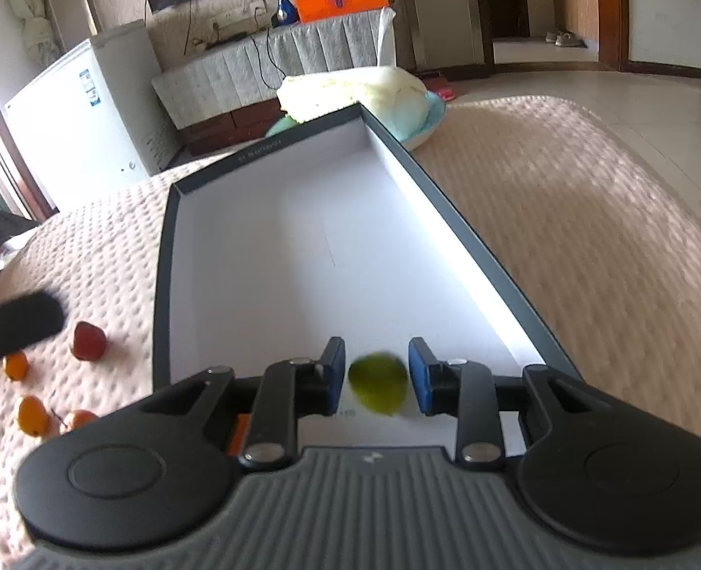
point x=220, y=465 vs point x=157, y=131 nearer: Point x=220, y=465
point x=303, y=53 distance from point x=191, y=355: 158.2 cm
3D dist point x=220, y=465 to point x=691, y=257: 29.2 cm
